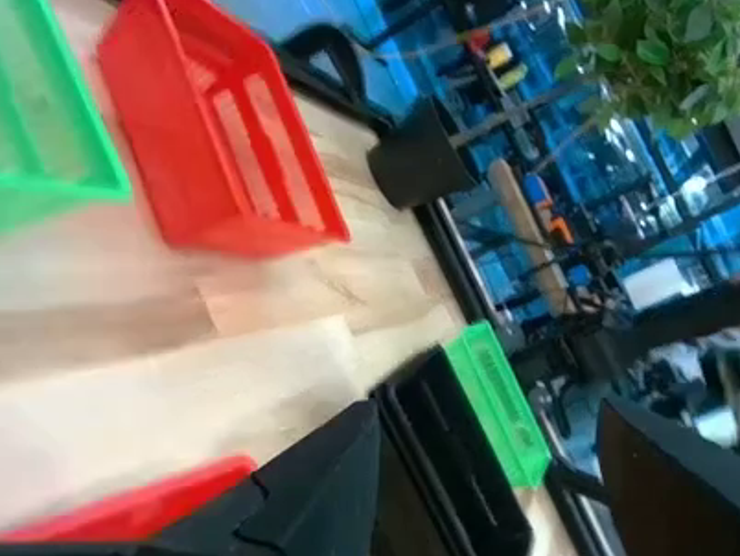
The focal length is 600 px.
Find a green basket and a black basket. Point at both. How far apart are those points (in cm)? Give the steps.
Green basket: pixel (497, 415), depth ≈ 51.9 cm
Black basket: pixel (453, 534), depth ≈ 32.7 cm
Difference across the image ≈ 5.8 cm
Depth difference = 51.9 - 32.7 = 19.2 cm
Distance = √(difference across the image² + depth difference²) = √(5.8² + 19.2²) = 20.1 cm
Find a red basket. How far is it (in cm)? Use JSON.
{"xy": [262, 186], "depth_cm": 41.9}
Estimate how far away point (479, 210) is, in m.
2.286
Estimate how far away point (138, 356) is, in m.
0.266
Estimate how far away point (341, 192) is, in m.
0.577
